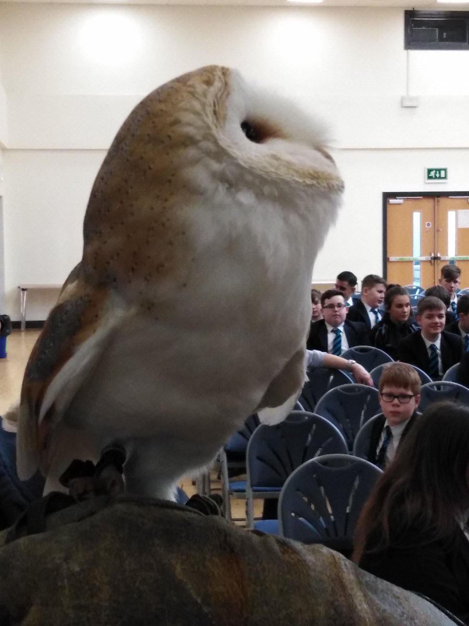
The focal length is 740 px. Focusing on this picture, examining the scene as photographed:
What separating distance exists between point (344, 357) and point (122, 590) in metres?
3.59

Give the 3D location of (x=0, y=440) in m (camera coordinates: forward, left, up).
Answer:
(1.12, 0.35, -0.19)

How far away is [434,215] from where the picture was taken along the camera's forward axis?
33.1 ft

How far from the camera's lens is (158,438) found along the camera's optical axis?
0.74 meters

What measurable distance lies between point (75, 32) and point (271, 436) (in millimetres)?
8440

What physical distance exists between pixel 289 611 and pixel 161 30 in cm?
996

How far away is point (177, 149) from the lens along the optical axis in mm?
630

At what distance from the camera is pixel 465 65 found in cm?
1010

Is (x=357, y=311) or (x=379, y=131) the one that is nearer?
(x=357, y=311)

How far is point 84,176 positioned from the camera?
9891 mm

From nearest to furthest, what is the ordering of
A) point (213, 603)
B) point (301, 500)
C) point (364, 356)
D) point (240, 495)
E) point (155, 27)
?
point (213, 603)
point (301, 500)
point (240, 495)
point (364, 356)
point (155, 27)

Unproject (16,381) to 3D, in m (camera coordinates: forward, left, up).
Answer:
(6.30, 1.86, -0.58)

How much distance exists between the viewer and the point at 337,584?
67cm

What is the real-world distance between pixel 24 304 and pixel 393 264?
5039 millimetres

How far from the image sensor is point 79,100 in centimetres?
980

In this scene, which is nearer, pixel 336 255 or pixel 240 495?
pixel 240 495

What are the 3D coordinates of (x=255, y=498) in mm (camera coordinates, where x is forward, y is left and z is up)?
(2674, -75, -671)

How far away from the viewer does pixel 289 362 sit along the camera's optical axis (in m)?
0.83

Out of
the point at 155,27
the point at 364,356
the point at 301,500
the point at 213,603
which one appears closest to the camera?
the point at 213,603

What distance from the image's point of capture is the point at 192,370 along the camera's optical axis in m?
0.66

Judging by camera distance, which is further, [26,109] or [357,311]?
[26,109]

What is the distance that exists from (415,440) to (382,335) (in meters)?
3.14

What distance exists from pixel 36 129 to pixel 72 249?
1661 millimetres
